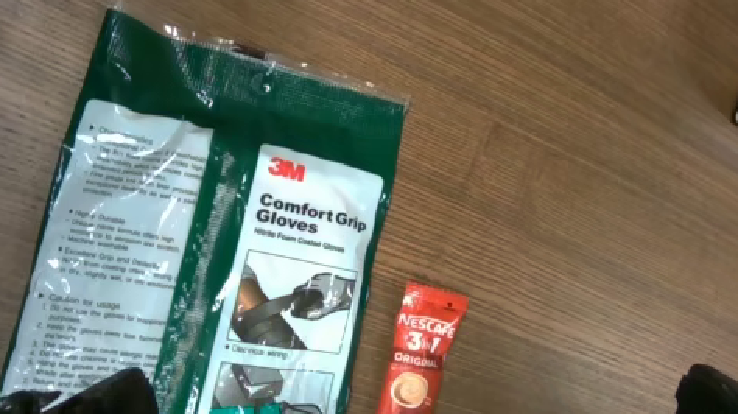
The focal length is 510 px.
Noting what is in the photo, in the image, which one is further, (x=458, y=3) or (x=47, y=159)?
(x=458, y=3)

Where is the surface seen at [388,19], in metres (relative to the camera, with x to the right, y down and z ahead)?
(0.011, -0.096, 0.261)

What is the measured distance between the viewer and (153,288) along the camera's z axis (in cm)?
21.2

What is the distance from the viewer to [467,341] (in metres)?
0.258

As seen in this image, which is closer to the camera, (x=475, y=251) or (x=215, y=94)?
(x=215, y=94)

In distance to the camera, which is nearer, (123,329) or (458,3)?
(123,329)

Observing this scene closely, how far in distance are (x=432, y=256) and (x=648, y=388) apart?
0.526 ft

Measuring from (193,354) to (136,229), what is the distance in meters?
0.055

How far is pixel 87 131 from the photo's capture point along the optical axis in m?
0.216

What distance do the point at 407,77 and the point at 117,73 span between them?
0.131 m

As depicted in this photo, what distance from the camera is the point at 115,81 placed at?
223 millimetres

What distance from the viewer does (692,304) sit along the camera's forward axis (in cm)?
29.6

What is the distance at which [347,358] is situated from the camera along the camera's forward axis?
23.3 centimetres

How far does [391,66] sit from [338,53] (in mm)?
27

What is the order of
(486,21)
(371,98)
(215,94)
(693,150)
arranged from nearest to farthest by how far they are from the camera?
(215,94) < (371,98) < (486,21) < (693,150)

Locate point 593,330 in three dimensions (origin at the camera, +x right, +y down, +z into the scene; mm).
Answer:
(129, 71, 277)

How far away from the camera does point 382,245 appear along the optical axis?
0.251m

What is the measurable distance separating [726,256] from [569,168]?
132 millimetres

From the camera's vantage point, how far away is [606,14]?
0.295 m

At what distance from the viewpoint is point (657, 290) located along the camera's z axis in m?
0.290

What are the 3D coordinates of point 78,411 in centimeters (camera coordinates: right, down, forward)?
(-4.3, 3.0, 7.8)

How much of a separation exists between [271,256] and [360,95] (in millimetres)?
90

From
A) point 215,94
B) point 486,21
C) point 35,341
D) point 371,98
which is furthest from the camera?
point 486,21
